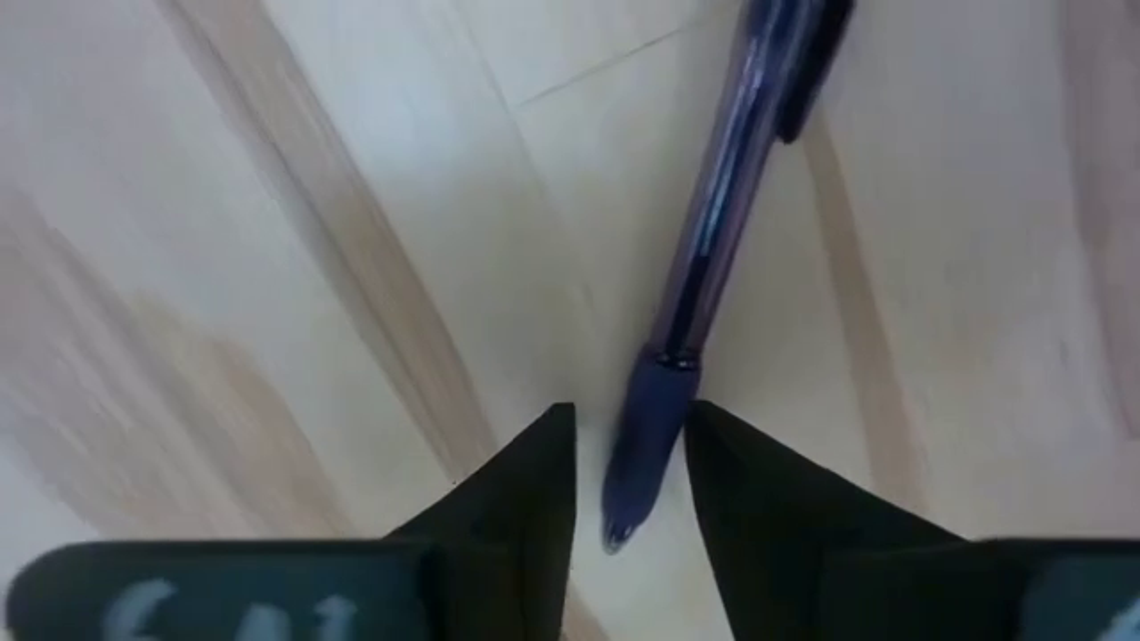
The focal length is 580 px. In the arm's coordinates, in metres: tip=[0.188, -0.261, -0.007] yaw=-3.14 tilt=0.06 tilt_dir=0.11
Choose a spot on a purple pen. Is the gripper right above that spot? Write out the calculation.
Purple pen: at (789, 32)
Going straight down, the gripper lands at: (629, 426)
Gap right in the picture ≈ 0.020 m
Gap up in the picture ≈ 0.066 m
Picture right, in the arm's axes = (cos(yaw), sin(yaw)) = (cos(-3.14), sin(-3.14)) = (-1.000, -0.002)
Picture up, in the arm's axes = (-sin(yaw), cos(yaw)) = (0.002, -1.000)
Move = gap right × picture right + gap up × picture up = 0.020 × (-1.000, -0.002) + 0.066 × (0.002, -1.000) = (-0.020, -0.066) m
Goal = tip + move = (0.188, -0.261) + (-0.020, -0.066) = (0.168, -0.327) m
Length of the move = √((-0.020)² + (-0.066)²) = 0.069 m
Lined up (within 0.02 m)? 0.069 ≥ 0.02, so no
